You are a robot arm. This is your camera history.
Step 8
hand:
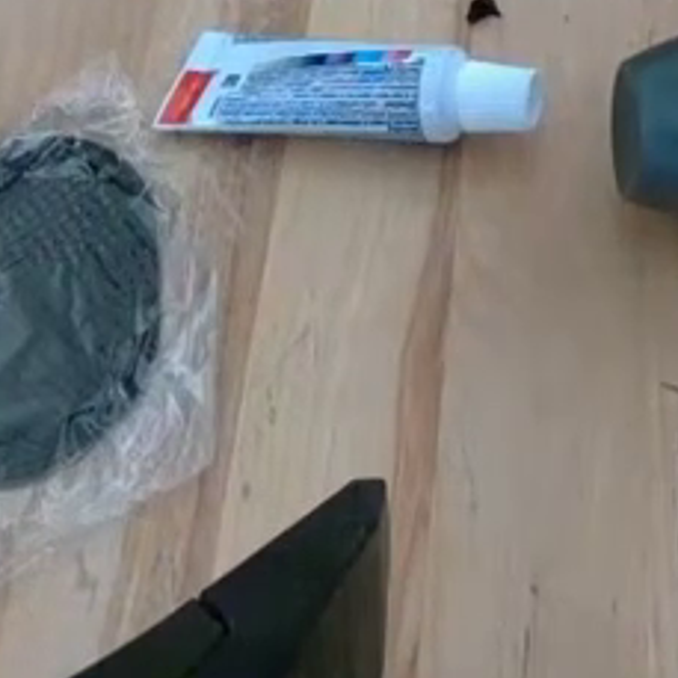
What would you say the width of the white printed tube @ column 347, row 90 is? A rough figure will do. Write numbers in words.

Twenty-six millimetres.

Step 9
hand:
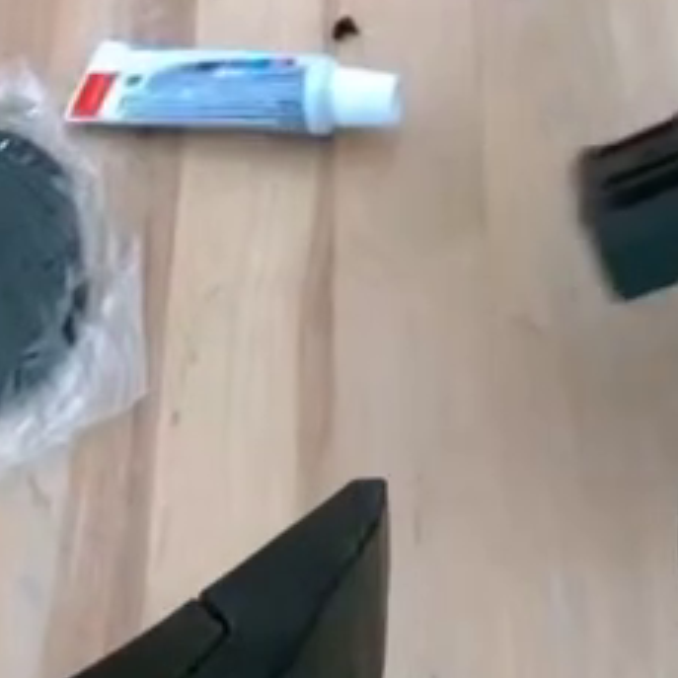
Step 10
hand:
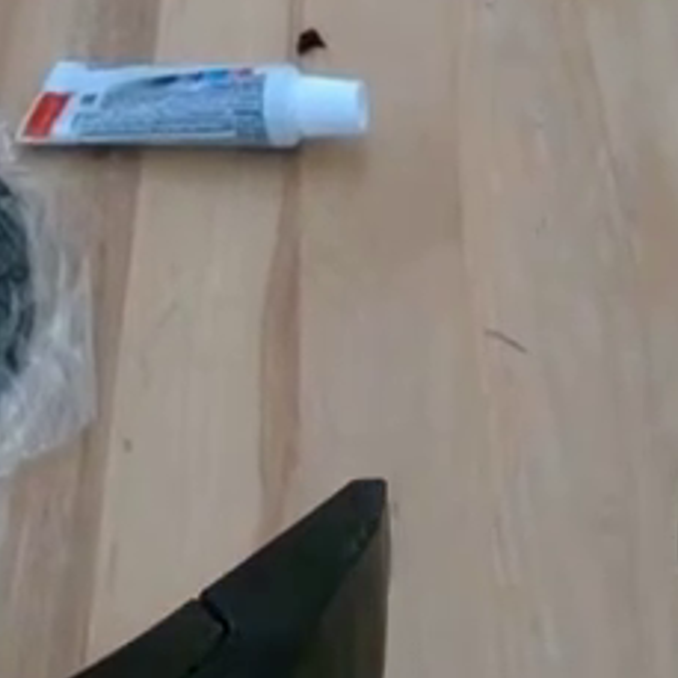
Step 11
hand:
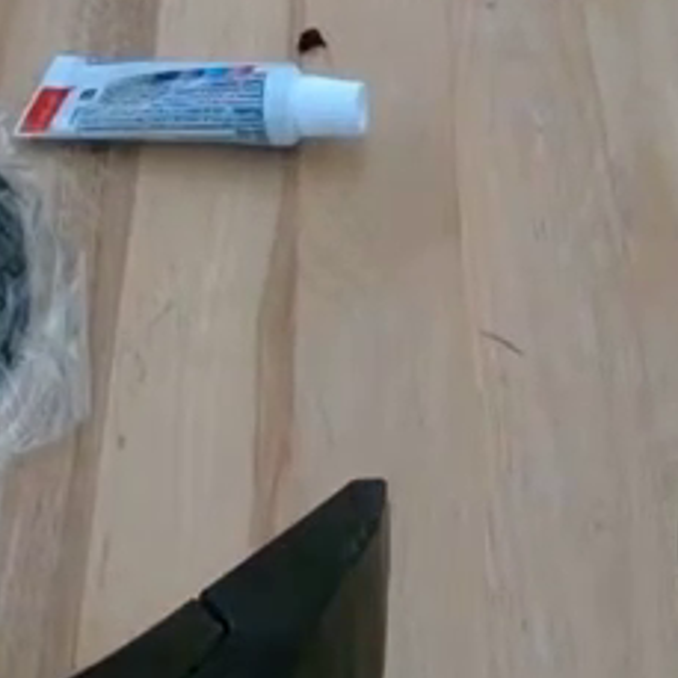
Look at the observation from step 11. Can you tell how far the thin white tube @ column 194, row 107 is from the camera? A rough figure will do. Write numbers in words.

Two hundred seventy-five millimetres.

